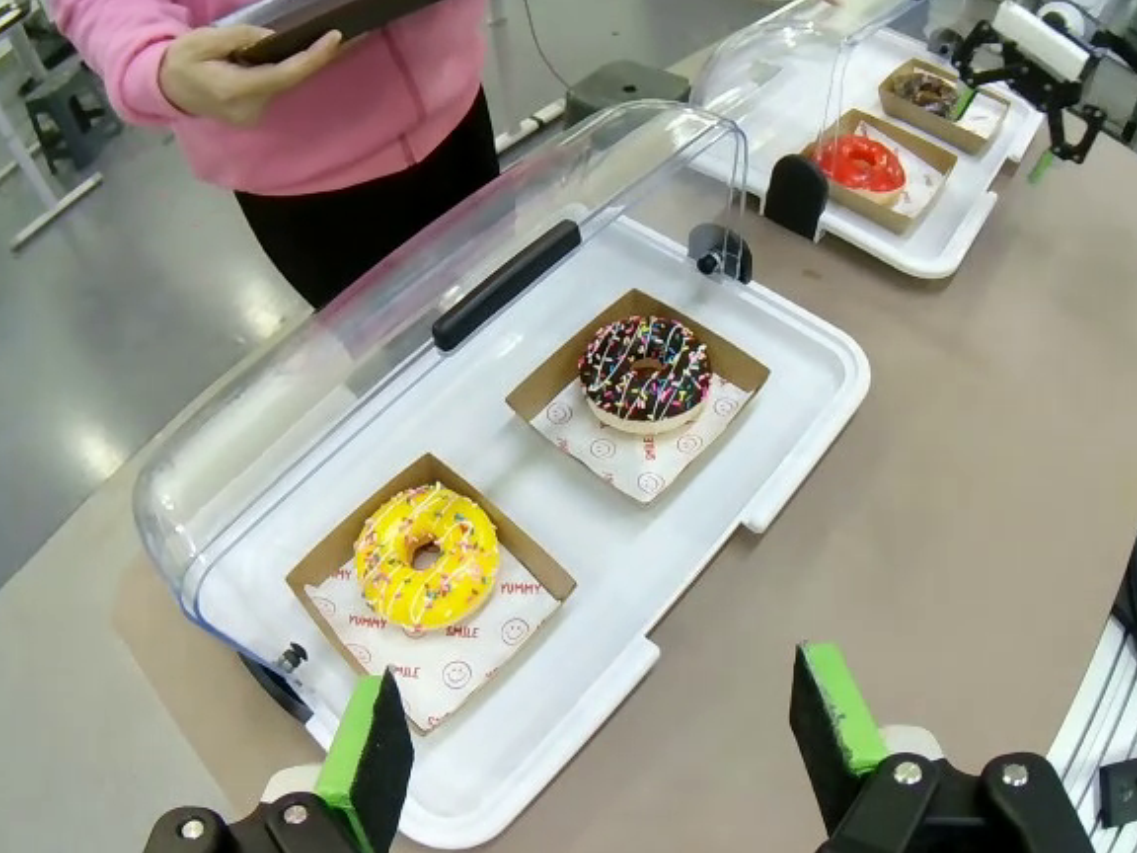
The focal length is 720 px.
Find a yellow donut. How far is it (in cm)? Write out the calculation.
Position in the image: (441, 595)
Opposite edges: (362, 584), (494, 531)
Size in the image = √((494 - 362)² + (584 - 531)²) = 142 px
Real size ≈ 9.0 cm
Distance = focal length · real size / size in the image = 720 · 9.0 / 142 = 45.6 cm
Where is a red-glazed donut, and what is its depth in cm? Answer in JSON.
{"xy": [851, 160], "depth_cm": 61.3}
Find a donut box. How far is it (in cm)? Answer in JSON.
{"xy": [970, 135], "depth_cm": 65.4}
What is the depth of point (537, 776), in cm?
37.7
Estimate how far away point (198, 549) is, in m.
0.298
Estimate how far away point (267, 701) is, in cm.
43.0
